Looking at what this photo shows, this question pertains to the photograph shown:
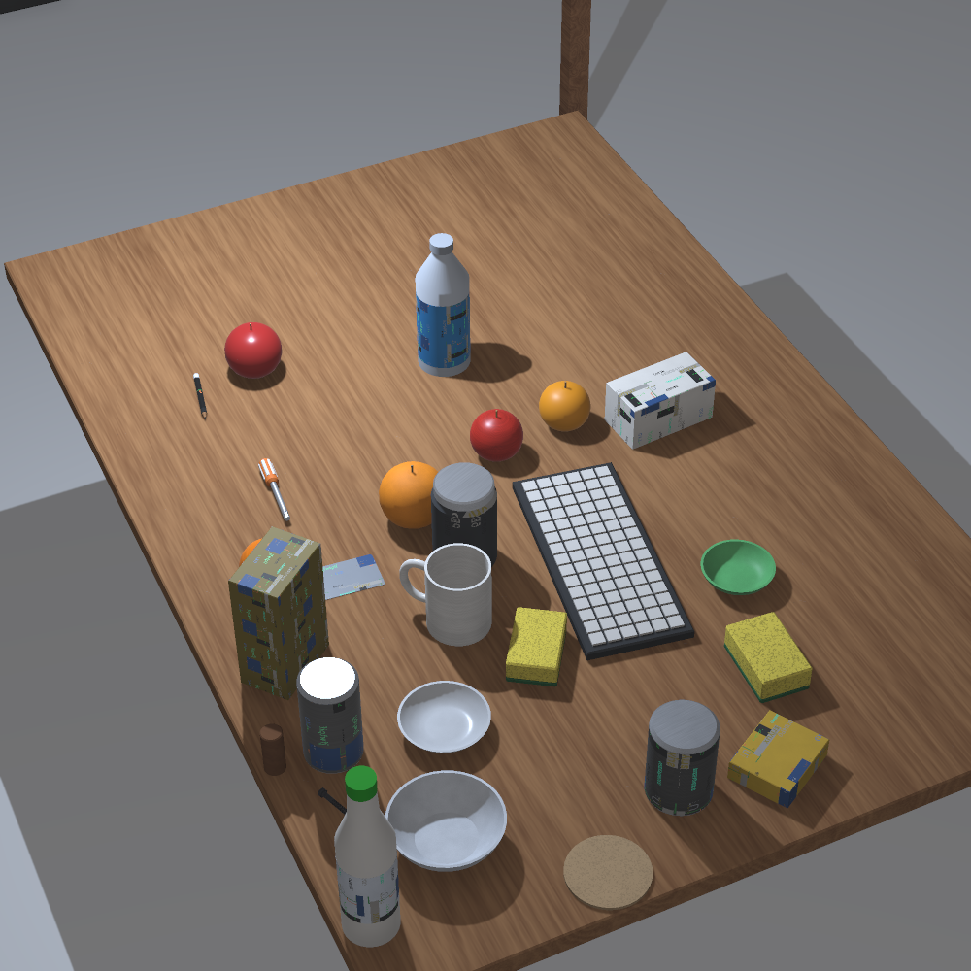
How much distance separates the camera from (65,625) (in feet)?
11.139

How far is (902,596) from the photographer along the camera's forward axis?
2.438m

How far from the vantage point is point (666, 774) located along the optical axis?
2.159 metres

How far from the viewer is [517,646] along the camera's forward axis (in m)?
2.341

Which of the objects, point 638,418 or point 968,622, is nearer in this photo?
point 968,622

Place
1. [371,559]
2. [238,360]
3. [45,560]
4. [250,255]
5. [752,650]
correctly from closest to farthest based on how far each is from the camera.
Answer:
[752,650] < [371,559] < [238,360] < [250,255] < [45,560]

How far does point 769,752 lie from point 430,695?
14.97 inches

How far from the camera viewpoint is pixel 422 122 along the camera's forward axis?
4480 mm

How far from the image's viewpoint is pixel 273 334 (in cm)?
270.9

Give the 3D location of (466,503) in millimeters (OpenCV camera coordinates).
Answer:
(-22, 21, 2379)

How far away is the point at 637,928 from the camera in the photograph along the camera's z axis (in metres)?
2.957

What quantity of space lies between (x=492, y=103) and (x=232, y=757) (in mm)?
1884

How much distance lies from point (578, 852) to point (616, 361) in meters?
0.811

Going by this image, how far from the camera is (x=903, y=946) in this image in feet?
9.626

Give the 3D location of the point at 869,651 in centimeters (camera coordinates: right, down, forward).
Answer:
(44.0, 19.0, 237.5)

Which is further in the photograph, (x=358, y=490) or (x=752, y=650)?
(x=358, y=490)

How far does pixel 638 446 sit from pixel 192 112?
2.197m
